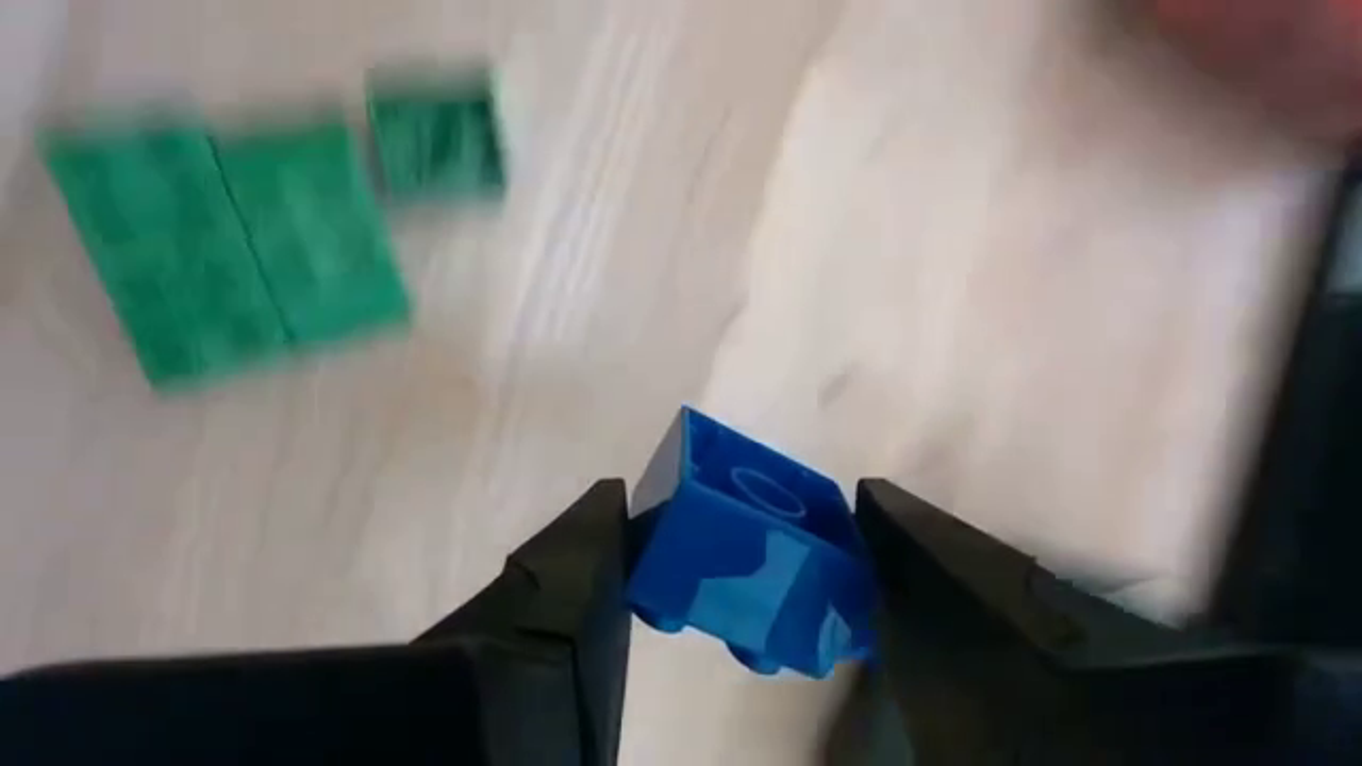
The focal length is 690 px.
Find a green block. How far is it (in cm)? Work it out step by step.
Pixel: (135, 171)
Edge pixels: (119, 128), (216, 373)
Size in the image = sqrt((216 - 119)^2 + (373 - 128)^2) = 264 px
Actual size ≈ 6.0 cm
Depth = focal length * actual size / size in the image = 690 * 6.0 / 264 = 15.7 cm
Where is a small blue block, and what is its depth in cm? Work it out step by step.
Pixel: (754, 562)
Edge pixels: (633, 498), (868, 617)
Size in the image = sqrt((868 - 633)^2 + (617 - 498)^2) = 263 px
Actual size ≈ 3.6 cm
Depth = focal length * actual size / size in the image = 690 * 3.6 / 263 = 9.4 cm
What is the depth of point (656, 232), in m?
0.23
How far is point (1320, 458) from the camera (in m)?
0.36
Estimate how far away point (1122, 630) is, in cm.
6.0
